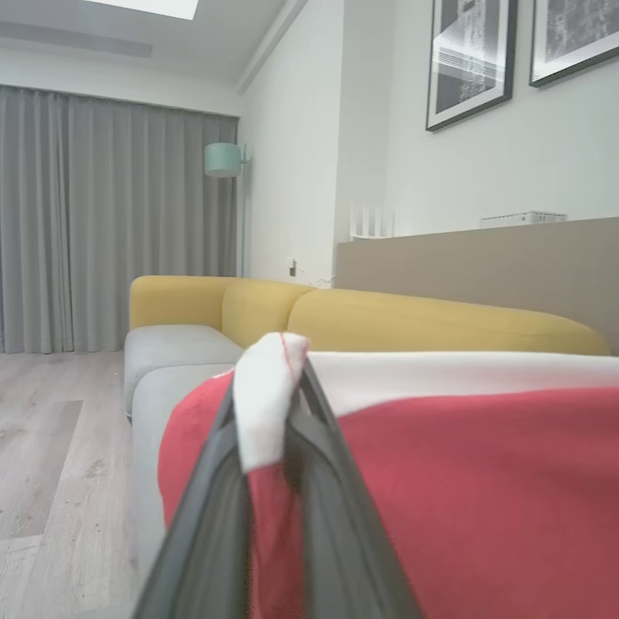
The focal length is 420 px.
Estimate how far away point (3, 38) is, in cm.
301.3
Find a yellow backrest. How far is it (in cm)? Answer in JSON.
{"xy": [353, 321], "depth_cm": 130.3}
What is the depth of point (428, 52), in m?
1.777
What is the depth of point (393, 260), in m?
1.595
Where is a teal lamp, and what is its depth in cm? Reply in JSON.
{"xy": [223, 157], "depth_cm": 318.9}
